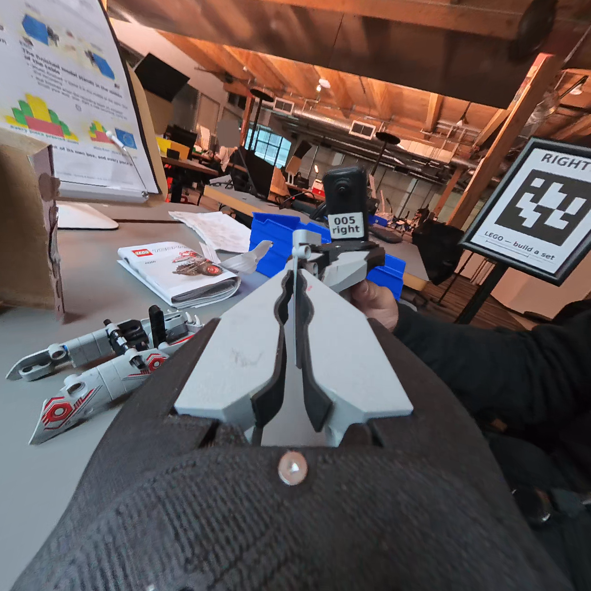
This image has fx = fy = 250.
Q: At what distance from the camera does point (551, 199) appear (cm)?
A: 62.1 centimeters
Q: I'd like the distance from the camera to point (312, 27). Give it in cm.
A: 355.5 centimeters
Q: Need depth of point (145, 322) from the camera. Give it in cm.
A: 20.7 centimeters
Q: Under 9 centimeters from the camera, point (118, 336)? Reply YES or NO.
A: NO
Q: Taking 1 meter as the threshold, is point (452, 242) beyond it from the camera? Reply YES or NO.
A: YES
